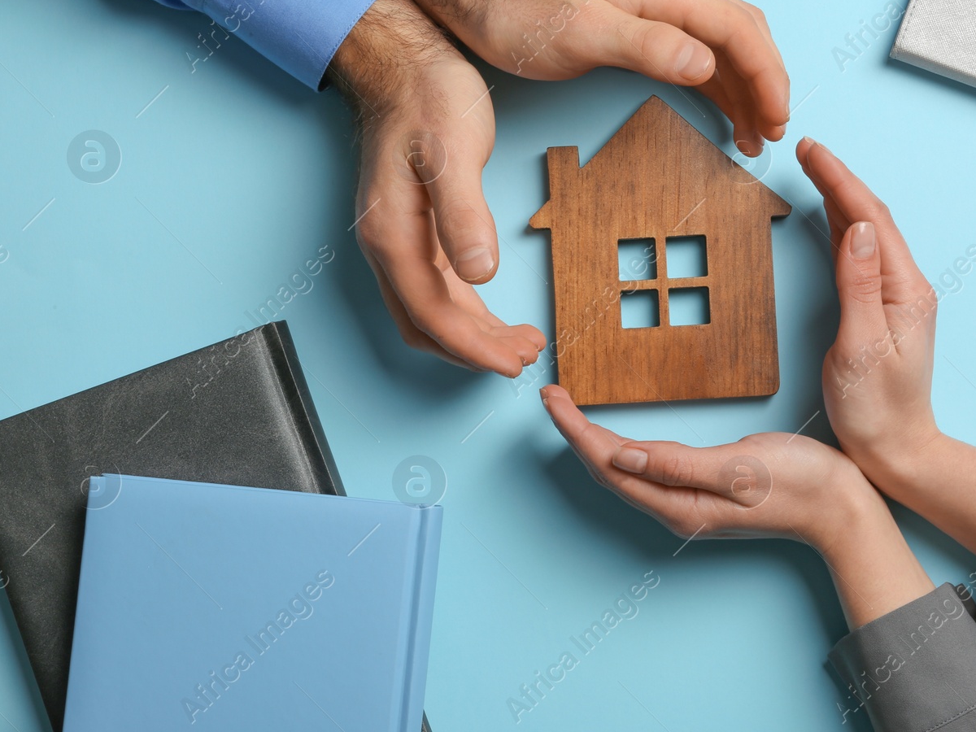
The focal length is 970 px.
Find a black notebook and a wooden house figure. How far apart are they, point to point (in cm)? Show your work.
Black notebook: at (137, 438), depth ≈ 38.0 cm
Wooden house figure: at (664, 272), depth ≈ 39.4 cm
Gap across the image ≈ 21.9 cm
Depth gap = 39.4 - 38.0 = 1.4 cm
Distance = sqrt(gap across the image^2 + depth gap^2) = sqrt(21.9^2 + 1.4^2) = 21.9 cm
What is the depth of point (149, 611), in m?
0.364
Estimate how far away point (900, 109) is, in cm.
40.8
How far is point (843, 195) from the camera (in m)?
0.379
